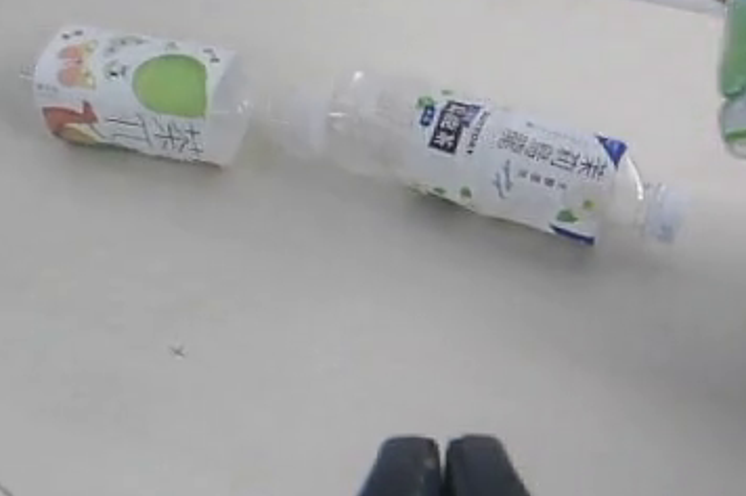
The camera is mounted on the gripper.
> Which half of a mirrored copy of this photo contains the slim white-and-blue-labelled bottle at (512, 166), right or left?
Left.
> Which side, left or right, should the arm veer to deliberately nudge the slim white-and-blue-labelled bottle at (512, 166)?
Right.
